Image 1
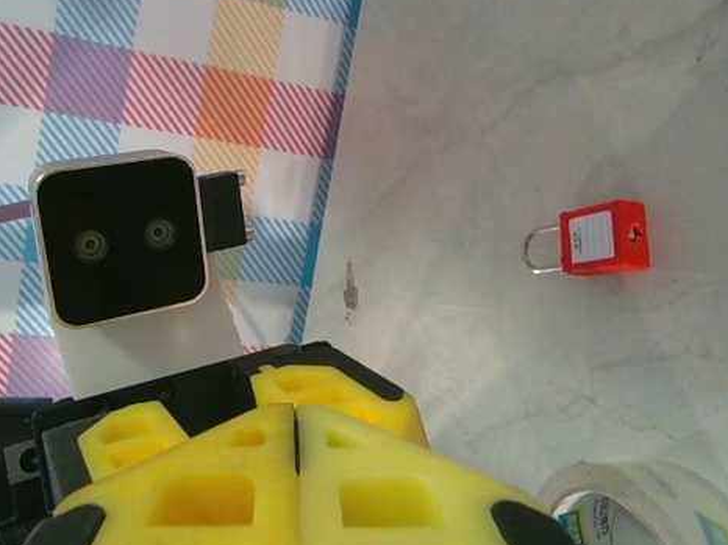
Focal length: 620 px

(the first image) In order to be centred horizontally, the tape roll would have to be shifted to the left.
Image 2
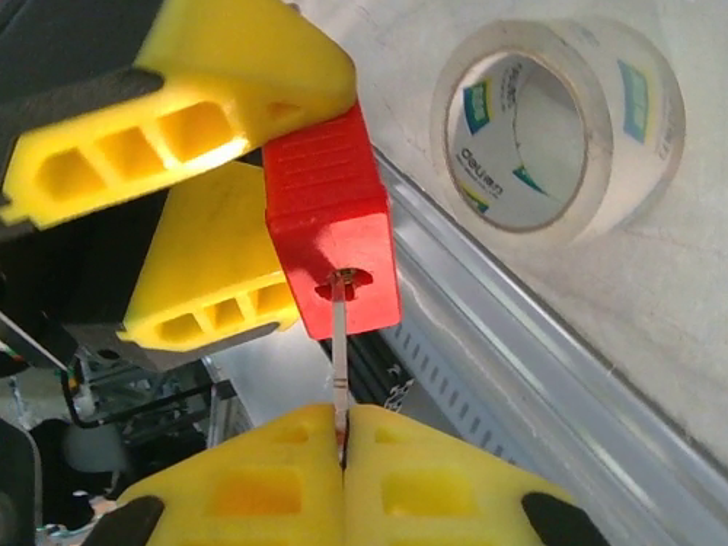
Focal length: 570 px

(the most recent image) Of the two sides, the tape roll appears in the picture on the right.
